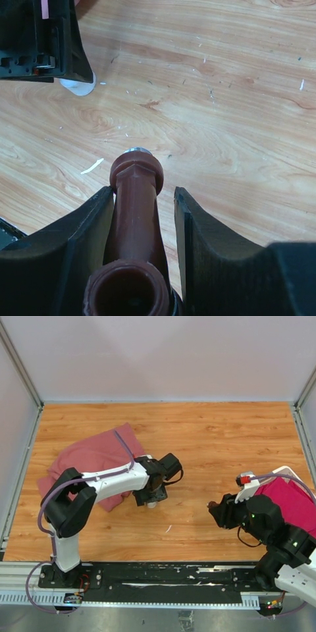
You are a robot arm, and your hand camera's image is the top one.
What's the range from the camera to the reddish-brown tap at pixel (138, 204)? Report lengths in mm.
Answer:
Maybe 115 mm.
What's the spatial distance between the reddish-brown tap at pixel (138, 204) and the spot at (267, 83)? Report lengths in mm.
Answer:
Straight line: 235 mm.
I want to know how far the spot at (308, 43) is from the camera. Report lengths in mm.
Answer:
Roughly 287 mm.
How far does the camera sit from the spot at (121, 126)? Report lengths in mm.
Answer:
336 mm, roughly.
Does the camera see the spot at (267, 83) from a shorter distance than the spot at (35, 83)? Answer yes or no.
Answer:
yes
